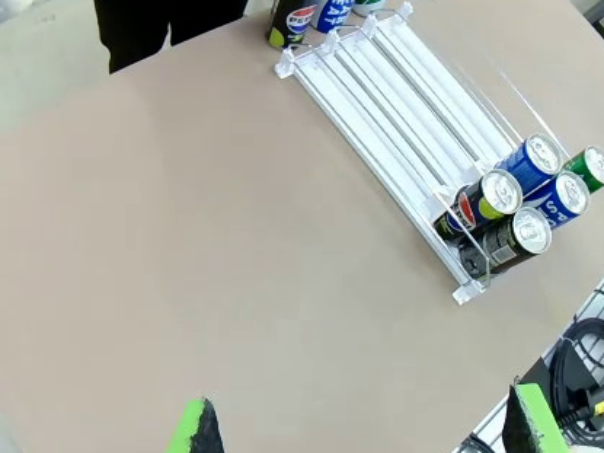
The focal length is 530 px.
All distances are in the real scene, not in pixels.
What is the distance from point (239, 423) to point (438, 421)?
225 millimetres

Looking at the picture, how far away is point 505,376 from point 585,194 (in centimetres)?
23.9

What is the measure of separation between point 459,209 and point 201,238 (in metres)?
0.28

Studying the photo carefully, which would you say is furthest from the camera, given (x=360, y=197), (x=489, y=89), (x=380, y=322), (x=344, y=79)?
(x=489, y=89)

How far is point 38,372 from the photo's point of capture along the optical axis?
1.528ft

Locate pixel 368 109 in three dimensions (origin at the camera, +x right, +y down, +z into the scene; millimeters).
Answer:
(86, -152, 672)

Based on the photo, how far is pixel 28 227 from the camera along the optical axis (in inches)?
20.20

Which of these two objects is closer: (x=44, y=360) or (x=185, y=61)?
(x=44, y=360)

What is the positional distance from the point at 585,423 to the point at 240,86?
2.430ft

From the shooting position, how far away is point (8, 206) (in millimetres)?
514

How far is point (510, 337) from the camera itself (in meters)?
0.61

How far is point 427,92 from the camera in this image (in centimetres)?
71.0

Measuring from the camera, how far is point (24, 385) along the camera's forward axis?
1.501 feet

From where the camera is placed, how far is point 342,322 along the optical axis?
56.6cm

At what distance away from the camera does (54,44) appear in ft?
5.24

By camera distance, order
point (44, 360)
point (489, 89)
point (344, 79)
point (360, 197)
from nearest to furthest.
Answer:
point (44, 360), point (360, 197), point (344, 79), point (489, 89)

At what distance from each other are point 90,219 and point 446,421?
1.483 feet

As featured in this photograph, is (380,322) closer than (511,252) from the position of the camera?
No

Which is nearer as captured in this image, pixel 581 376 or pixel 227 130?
pixel 227 130

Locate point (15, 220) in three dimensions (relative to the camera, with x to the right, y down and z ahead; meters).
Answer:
(-0.309, -0.010, 0.512)

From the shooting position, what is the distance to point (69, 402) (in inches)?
18.26

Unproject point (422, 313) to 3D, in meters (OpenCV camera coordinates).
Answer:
(0.140, 0.101, 0.594)

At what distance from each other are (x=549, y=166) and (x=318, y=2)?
0.34m
